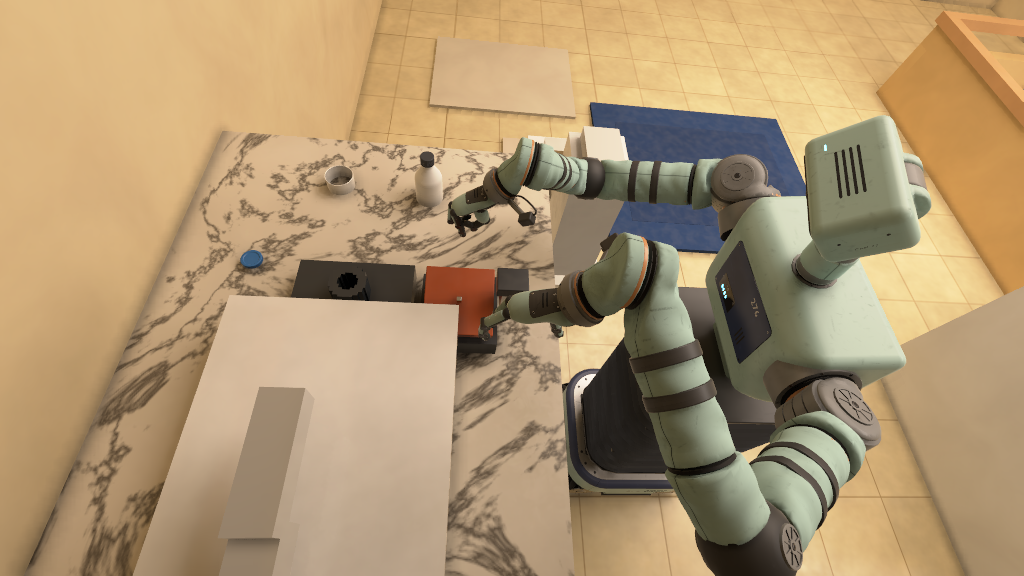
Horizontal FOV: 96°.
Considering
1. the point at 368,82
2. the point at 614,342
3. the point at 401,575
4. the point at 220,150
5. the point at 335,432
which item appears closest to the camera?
the point at 401,575

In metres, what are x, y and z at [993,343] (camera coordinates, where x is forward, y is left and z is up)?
(1.632, -1.706, -0.197)

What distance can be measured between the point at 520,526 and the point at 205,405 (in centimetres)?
57.3

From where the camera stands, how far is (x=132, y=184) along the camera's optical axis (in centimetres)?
89.3

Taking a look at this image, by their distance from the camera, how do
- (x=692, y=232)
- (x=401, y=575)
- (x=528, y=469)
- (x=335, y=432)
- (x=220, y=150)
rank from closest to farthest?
1. (x=401, y=575)
2. (x=335, y=432)
3. (x=528, y=469)
4. (x=220, y=150)
5. (x=692, y=232)

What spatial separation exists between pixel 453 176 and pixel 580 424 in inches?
36.13

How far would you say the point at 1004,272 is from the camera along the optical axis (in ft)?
7.90

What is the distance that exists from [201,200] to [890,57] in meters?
4.60

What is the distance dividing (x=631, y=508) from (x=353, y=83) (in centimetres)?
244.0

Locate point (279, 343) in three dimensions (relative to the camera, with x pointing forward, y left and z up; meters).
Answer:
(0.832, 0.420, -0.100)

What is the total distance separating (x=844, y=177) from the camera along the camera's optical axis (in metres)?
0.57

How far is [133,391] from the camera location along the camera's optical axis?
0.86 metres

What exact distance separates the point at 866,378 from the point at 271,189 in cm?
126.4

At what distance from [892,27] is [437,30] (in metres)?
3.68

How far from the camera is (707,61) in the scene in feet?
10.48

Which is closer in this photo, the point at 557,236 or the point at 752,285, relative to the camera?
the point at 752,285

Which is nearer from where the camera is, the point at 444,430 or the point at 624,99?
the point at 444,430

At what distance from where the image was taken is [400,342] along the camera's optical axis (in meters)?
0.86

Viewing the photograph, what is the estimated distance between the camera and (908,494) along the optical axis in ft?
5.95

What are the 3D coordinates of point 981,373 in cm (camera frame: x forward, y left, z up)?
(166.5, -169.7, -30.9)

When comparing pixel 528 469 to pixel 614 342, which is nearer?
pixel 528 469

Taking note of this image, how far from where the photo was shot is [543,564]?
790 mm

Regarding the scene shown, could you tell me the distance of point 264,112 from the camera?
56.82 inches
